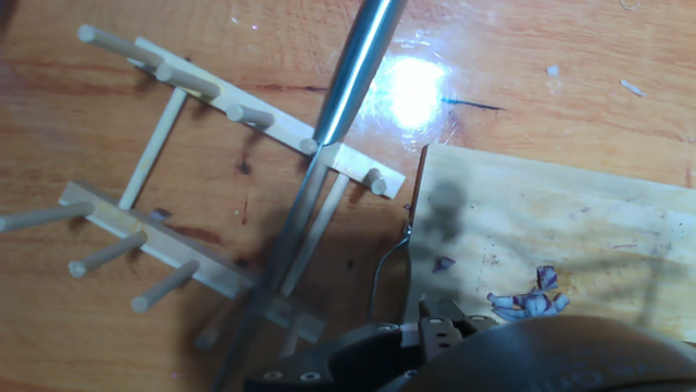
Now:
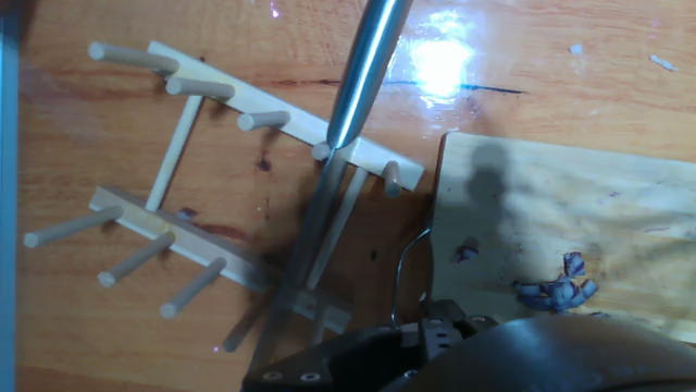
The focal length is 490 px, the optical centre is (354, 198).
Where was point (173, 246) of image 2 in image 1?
[144, 247]
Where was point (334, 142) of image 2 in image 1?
[322, 137]
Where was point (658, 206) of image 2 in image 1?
[627, 223]
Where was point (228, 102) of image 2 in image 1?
[213, 102]
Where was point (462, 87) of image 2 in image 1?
[444, 101]
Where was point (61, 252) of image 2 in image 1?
[23, 249]
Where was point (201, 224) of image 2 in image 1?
[175, 226]
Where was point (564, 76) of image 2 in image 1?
[540, 96]
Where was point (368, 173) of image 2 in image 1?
[349, 179]
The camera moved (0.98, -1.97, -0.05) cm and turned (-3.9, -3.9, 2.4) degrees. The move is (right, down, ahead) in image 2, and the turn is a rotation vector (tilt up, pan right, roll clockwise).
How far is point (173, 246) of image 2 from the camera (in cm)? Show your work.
Match in image 1: (144, 247)
Lens distortion: small
Without the rotation = (144, 247) rotated by (3.9, 3.9, -2.4) degrees = (185, 220)
Shift in y = 220 - 246 = -26 px
Pixels from centre = 220 - 198 = 22 px
Depth = (focal length × move down - pixels from centre × move ahead) / shift = (490 × (-1.97) - 22 × (-0.05)) / (-26) = (-965.3 - (-1.1)) / (-26) = -964.2 / (-26) = 37.1 cm
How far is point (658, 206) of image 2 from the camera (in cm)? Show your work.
Match in image 1: (627, 223)
Lens distortion: small
Without the rotation = (627, 223) rotated by (3.9, 3.9, -2.4) degrees = (673, 177)
Shift in y = 177 - 206 = -29 px
Pixels from centre = 177 - 198 = -21 px
Depth = (focal length × move down - pixels from centre × move ahead) / shift = (490 × (-1.97) - (-21) × (-0.05)) / (-29) = (-965.3 - 1.05) / (-29) = -966.35 / (-29) = 33.3 cm
